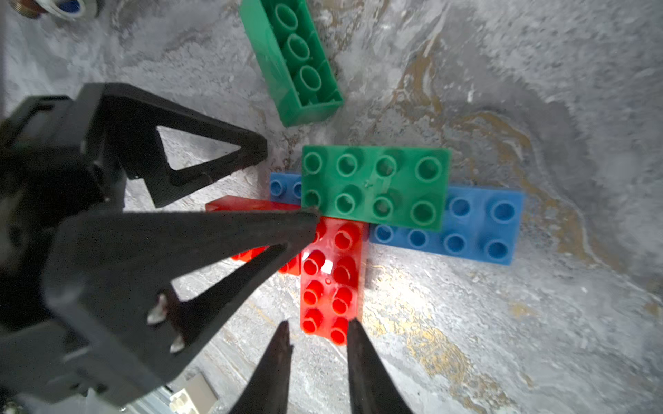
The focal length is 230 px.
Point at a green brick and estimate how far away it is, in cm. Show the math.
Position in the image: (374, 184)
Endpoints: (302, 172), (446, 190)
Apparent span = sqrt((446 - 302)**2 + (190 - 172)**2) = 145 px
True span ~ 6.3 cm
Distance from the camera = focal length * true span / apparent span = 230 * 6.3 / 145 = 10.0 cm
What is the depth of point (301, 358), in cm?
18.0
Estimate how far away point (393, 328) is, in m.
0.150
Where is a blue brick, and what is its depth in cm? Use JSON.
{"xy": [477, 235], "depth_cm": 10.1}
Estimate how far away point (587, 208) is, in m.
0.108
